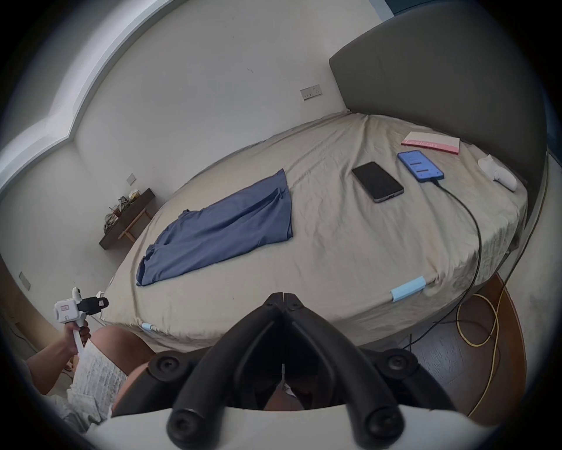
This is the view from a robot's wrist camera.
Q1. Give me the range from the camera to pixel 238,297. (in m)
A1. ~0.275 m.

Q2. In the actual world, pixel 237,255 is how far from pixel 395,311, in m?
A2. ~0.317 m.

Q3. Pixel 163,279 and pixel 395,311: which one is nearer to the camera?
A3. Pixel 395,311.

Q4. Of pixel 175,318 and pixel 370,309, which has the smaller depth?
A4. Pixel 370,309.

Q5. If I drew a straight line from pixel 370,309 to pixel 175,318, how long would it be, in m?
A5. ~0.379 m.

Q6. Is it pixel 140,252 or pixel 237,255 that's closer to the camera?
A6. Pixel 237,255.

